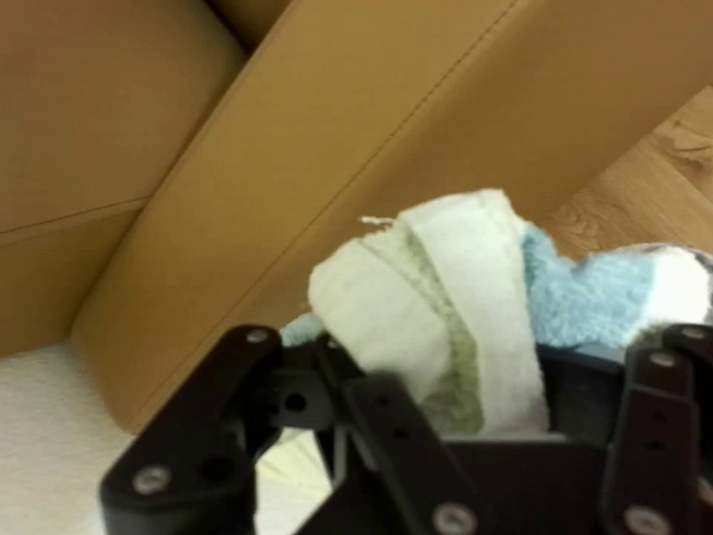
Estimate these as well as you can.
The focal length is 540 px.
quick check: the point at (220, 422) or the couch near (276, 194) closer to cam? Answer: The nearer one is the point at (220, 422).
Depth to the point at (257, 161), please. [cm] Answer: 30.1 cm, roughly.
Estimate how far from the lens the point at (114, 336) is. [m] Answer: Maybe 0.365 m.
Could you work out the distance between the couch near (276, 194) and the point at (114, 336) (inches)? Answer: I get 6.5 in.
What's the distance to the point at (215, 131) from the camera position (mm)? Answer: Depth: 313 mm.
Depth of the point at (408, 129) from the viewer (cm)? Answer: It's about 26.4 cm away.
